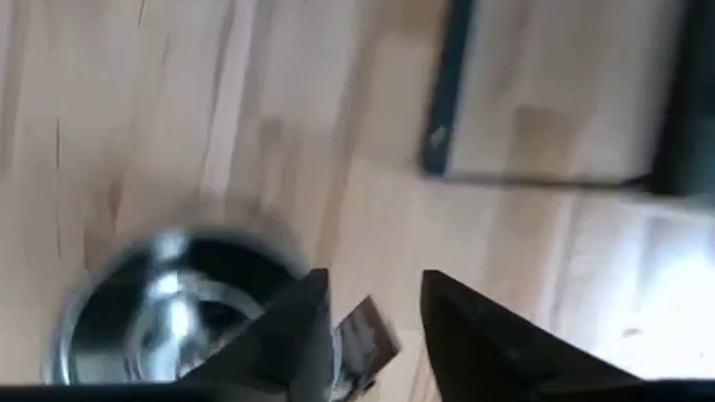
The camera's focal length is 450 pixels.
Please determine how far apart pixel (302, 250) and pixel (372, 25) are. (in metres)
About 0.109 m, straight-line.
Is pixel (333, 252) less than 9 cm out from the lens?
no
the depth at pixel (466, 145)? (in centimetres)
The depth is 22.2 cm.
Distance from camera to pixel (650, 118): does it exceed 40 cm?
no
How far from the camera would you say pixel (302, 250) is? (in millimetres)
Somewhere near 208 mm.
